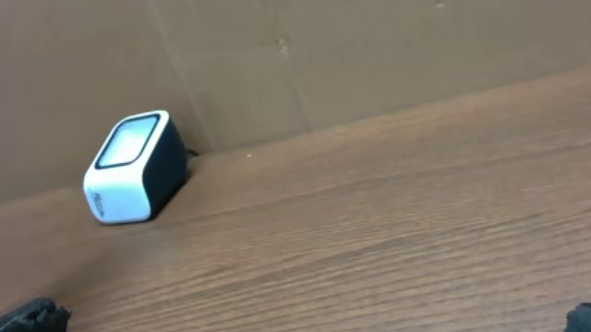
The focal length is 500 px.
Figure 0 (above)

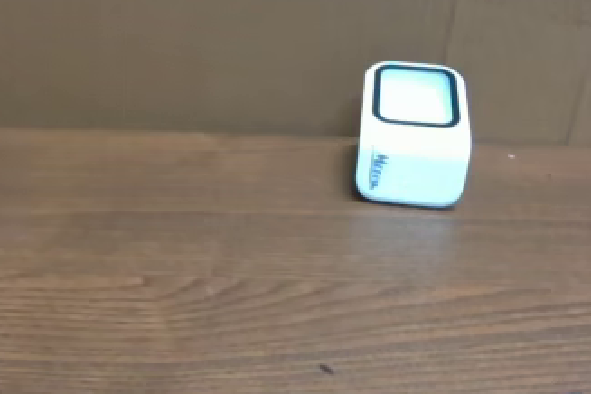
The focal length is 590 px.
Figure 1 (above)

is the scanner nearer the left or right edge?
right

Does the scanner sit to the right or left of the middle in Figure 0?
left

